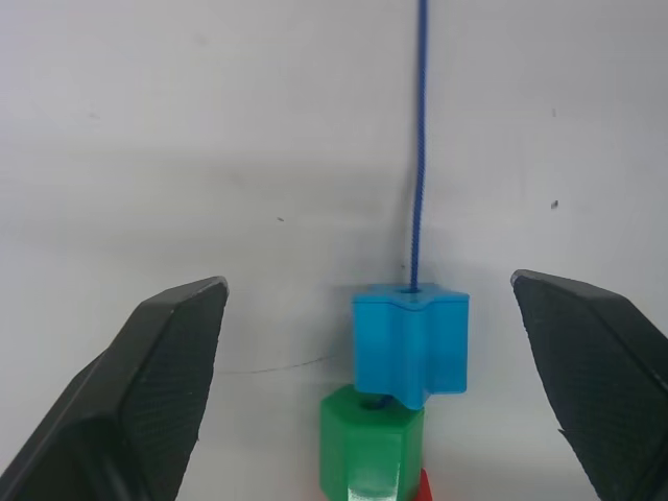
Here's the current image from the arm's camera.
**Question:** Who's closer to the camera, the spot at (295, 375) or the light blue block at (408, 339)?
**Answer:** the light blue block at (408, 339)

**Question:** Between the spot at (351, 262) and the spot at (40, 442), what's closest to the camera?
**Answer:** the spot at (40, 442)

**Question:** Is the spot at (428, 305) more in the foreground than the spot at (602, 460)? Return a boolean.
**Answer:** false

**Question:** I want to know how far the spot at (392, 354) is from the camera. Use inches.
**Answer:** 4.4 inches

